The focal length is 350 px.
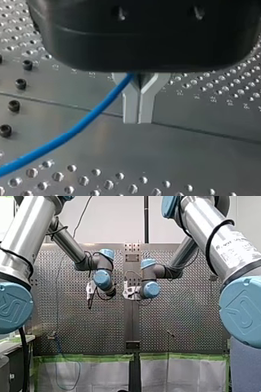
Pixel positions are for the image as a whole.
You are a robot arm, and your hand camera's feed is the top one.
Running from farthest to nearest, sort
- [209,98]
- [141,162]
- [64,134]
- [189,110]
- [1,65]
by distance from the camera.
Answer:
[209,98] > [189,110] > [1,65] > [141,162] > [64,134]

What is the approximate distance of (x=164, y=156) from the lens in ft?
1.029

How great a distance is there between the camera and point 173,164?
0.310 meters

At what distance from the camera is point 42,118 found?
30.5 centimetres

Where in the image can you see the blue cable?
[39, 153]

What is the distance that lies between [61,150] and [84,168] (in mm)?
25

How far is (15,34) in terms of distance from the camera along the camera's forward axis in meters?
0.382

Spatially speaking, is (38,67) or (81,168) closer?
(81,168)

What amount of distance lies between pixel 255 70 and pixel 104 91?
8.92 inches

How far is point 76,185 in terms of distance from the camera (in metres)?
0.266

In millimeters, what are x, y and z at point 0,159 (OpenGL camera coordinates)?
(-100, -47, -262)

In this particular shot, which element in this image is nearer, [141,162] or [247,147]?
[141,162]

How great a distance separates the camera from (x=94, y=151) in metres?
0.294

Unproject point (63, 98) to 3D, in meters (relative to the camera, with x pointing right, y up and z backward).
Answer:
(-0.064, 0.000, -0.330)

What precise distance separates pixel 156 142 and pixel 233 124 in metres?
0.101

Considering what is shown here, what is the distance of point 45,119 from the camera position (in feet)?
1.001

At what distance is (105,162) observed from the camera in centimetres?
29.0

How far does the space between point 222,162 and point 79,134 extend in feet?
0.445
